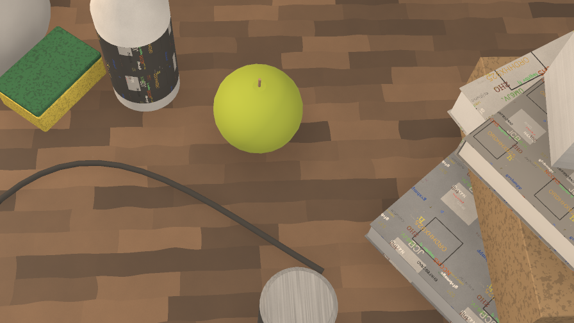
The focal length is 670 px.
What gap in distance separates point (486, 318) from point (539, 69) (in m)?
0.209

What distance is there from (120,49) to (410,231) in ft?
0.977

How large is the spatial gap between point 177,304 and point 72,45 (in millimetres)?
274

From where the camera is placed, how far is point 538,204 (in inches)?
17.72

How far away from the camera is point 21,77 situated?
0.628 meters

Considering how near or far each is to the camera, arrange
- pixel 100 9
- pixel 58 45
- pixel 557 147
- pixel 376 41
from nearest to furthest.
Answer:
pixel 557 147 < pixel 100 9 < pixel 58 45 < pixel 376 41

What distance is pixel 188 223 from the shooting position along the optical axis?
1.994 ft

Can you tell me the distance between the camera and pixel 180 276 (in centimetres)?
58.5

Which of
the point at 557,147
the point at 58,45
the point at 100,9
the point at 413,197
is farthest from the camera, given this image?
the point at 58,45

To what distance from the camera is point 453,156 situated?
62.4 cm

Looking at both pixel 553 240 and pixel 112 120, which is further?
pixel 112 120

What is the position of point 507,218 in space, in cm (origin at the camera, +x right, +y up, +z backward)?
(17.6, -4.6, -53.2)

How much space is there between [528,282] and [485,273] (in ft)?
0.255

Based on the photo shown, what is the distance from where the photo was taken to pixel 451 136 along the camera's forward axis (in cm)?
66.8

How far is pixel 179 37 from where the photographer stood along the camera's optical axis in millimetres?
703

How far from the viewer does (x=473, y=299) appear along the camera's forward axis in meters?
0.561

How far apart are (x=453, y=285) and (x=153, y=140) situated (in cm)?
30.9

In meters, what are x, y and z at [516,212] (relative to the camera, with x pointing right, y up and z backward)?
(0.162, -0.036, -0.472)

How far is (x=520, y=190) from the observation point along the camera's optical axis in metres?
0.454

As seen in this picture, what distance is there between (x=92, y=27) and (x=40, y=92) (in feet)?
0.373

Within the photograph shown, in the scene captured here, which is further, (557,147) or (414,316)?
(414,316)

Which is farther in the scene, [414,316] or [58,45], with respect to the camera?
[58,45]

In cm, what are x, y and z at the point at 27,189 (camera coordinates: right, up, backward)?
(-23.9, -2.6, -61.3)
